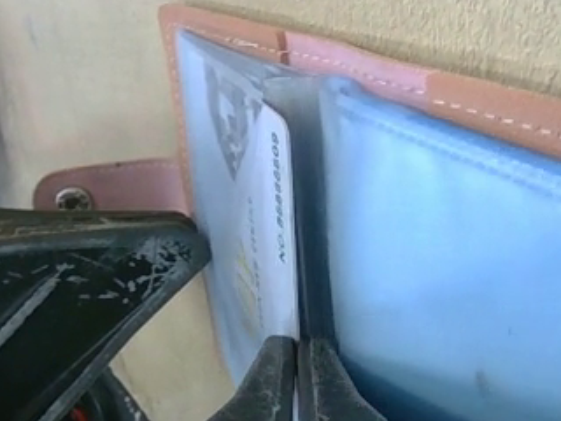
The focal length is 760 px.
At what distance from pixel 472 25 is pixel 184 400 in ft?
0.734

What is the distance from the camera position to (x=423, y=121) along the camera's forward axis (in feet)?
0.356

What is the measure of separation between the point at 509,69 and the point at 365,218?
1.50 inches

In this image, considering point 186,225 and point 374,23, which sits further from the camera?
point 186,225

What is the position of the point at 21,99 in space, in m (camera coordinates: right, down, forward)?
(-0.139, -0.059, 0.420)

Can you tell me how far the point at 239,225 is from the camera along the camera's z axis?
0.167m

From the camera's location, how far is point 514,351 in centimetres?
10.0

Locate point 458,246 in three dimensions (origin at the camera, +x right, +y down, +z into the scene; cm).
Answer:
(2.5, 0.5, 10.6)

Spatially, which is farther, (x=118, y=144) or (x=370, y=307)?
(x=118, y=144)

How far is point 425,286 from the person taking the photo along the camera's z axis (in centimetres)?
11.5

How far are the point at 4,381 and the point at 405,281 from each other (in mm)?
114

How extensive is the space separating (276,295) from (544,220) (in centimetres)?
7.4

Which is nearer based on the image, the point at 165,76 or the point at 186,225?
the point at 186,225

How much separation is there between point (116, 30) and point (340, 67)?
0.127 m

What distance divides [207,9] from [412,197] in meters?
0.081

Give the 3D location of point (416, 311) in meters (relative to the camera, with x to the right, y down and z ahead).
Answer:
(0.021, 0.016, 0.118)

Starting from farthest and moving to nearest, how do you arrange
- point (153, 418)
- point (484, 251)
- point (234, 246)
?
1. point (153, 418)
2. point (234, 246)
3. point (484, 251)

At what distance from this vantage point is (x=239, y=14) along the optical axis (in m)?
0.160

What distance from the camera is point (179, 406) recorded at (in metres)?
0.298

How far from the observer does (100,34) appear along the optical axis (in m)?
0.253

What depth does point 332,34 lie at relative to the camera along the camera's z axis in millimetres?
131

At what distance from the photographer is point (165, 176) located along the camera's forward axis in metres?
0.207

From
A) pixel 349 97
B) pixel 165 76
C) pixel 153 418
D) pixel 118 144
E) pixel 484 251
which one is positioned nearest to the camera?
pixel 484 251
